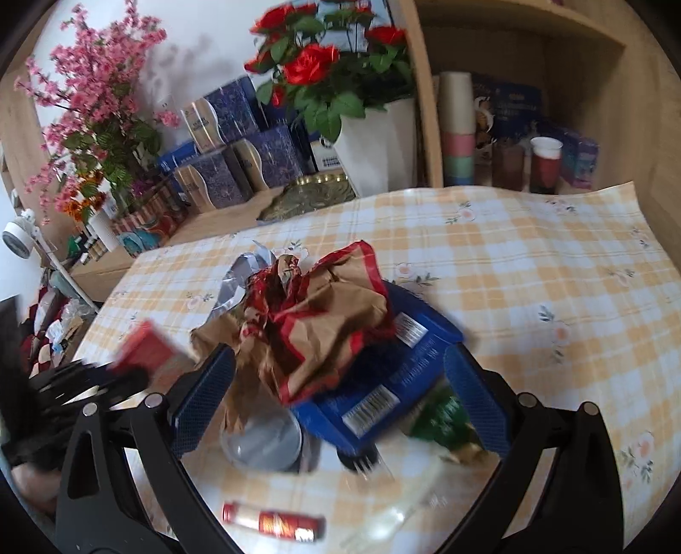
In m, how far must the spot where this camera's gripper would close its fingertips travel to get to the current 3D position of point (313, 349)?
0.026

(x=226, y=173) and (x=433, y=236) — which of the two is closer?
(x=433, y=236)

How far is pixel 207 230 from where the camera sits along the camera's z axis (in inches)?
24.48

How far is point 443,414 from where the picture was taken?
0.160 metres

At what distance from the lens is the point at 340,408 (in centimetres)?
16.6

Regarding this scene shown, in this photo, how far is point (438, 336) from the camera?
0.619 feet

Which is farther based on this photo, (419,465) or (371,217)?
(371,217)

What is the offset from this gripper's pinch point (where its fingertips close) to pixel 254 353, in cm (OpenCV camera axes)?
(-5.8, 1.6, 3.1)

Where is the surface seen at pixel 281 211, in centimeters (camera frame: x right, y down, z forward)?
(-13.1, -13.6, 56.0)

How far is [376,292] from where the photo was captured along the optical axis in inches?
7.00

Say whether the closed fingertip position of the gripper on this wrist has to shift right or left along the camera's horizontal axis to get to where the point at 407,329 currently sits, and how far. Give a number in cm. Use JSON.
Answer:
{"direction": "right", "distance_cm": 5.2}

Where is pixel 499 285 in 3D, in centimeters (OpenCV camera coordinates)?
(17.7, 1.4, 25.6)

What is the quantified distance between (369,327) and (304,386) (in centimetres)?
5.4

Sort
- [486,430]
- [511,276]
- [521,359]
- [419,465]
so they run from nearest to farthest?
[486,430] < [419,465] < [521,359] < [511,276]

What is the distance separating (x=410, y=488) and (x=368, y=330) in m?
0.131

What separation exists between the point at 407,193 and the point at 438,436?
36.7 centimetres

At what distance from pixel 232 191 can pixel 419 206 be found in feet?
1.686

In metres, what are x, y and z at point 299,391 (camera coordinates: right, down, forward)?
(-0.025, 0.072, 0.147)

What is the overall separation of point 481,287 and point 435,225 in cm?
13.1

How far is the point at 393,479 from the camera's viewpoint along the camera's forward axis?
15.1 centimetres

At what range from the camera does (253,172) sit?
0.667 meters

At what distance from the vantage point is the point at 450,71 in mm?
293

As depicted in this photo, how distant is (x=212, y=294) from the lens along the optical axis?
36.6cm

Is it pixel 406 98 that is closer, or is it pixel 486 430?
pixel 486 430

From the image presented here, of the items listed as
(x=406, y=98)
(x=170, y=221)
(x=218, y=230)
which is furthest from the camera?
(x=170, y=221)

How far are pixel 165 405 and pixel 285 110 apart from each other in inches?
27.38

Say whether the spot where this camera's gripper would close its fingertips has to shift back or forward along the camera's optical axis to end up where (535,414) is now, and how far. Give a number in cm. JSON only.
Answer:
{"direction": "back", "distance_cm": 7.6}
